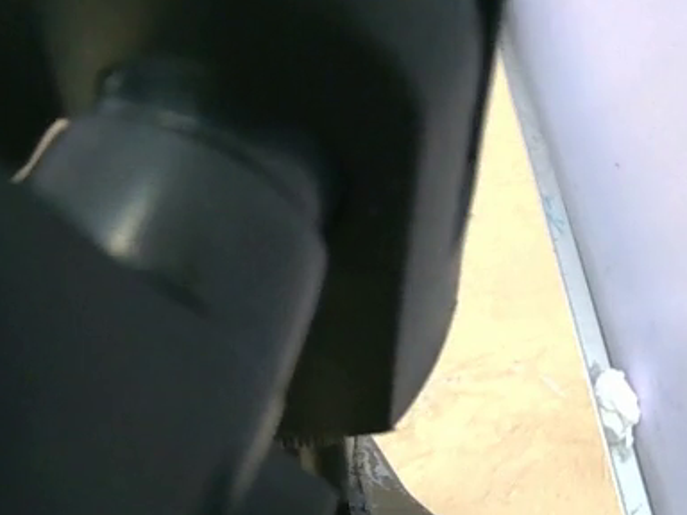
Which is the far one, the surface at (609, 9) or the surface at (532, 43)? surface at (532, 43)
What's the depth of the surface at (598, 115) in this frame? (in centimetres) 37.3
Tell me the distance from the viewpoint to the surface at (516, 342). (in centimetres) 36.3
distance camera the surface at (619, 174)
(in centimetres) 35.1
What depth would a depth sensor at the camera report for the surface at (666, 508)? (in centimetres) 31.8
